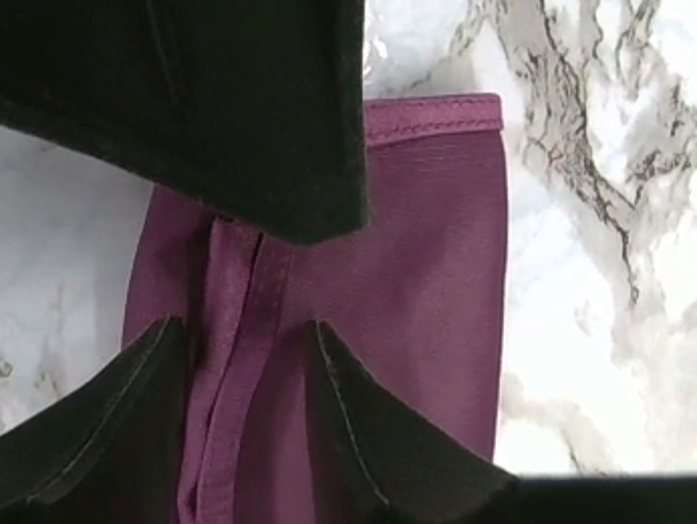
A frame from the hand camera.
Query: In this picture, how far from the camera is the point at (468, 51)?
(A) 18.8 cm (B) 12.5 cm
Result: (A) 18.8 cm
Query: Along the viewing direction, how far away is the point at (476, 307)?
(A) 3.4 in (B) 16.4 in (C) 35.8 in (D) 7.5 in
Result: (D) 7.5 in
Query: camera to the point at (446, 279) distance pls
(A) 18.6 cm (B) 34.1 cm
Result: (A) 18.6 cm
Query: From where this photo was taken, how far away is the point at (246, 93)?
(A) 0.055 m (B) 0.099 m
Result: (B) 0.099 m
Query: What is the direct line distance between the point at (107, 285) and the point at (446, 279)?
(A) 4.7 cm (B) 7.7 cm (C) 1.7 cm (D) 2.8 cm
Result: (B) 7.7 cm
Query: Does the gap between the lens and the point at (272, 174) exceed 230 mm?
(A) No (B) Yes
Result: (A) No
